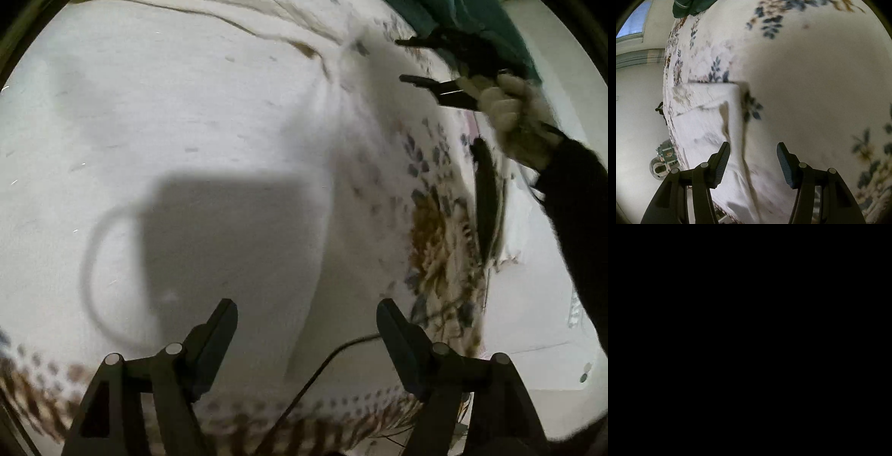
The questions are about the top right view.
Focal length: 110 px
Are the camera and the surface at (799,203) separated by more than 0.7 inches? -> Yes.
